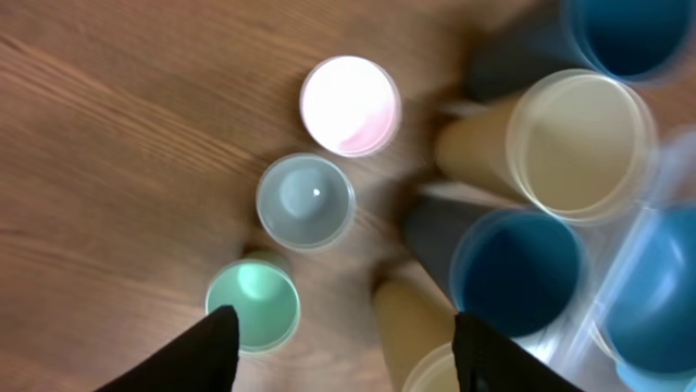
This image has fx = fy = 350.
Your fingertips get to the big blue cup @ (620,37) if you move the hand 20.1 cm to the right, 6.4 cm up and 21.4 cm forward.
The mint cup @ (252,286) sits 29.6 cm from the gripper's fingertips.
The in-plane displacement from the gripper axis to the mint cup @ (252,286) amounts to 10.0 cm to the left and 17.3 cm down.
